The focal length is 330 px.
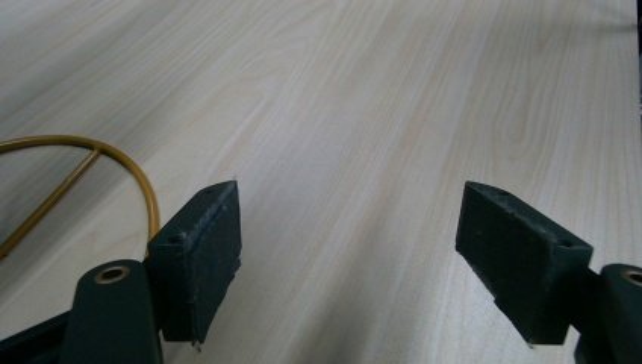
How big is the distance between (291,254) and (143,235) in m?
0.078

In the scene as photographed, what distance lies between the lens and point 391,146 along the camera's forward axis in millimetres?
200

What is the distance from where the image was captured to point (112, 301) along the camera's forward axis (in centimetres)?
5.9

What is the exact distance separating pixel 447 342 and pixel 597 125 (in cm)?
17.6

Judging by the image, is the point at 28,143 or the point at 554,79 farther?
the point at 554,79

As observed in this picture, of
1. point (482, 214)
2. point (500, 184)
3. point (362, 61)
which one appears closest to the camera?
point (482, 214)

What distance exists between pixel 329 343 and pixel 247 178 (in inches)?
3.81

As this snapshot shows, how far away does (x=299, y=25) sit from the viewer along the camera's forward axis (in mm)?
264

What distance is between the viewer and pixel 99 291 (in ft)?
0.201

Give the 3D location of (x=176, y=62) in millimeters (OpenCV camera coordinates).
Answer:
(-106, -88, 240)

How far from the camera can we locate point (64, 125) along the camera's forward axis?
209 millimetres

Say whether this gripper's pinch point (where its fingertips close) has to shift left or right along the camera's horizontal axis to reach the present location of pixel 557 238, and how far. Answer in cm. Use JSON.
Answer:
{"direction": "right", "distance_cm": 4.0}

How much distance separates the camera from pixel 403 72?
0.771 ft

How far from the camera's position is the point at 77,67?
23.7 cm

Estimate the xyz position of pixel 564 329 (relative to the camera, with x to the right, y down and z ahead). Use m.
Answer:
(0.053, 0.032, 0.072)

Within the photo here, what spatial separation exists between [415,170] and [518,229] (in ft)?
0.381

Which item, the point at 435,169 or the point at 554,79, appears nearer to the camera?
the point at 435,169

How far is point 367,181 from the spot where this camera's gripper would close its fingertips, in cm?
7.5

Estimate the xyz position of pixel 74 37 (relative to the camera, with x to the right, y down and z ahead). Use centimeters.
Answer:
(-19.3, -11.4, 25.5)

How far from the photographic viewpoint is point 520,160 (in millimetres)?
195

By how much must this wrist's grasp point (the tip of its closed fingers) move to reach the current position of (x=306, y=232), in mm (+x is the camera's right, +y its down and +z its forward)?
(-17, 19, 57)

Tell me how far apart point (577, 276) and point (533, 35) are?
26.2cm

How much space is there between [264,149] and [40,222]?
0.124 m

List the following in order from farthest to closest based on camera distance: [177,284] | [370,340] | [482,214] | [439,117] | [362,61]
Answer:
[362,61]
[439,117]
[370,340]
[482,214]
[177,284]

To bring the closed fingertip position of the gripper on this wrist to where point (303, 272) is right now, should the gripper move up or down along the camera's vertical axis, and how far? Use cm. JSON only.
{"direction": "down", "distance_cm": 3.6}

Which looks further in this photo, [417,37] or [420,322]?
[417,37]

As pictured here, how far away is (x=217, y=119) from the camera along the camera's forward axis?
211 millimetres
